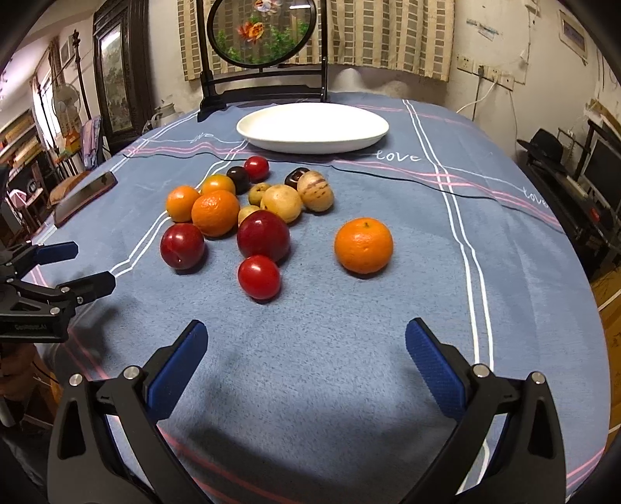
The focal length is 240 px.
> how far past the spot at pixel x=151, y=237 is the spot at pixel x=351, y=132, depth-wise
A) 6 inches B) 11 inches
A
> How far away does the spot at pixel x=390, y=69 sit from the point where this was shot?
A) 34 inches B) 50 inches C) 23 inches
A
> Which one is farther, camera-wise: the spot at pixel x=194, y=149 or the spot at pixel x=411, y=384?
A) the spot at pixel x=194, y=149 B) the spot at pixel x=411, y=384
A
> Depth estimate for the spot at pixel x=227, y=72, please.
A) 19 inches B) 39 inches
B
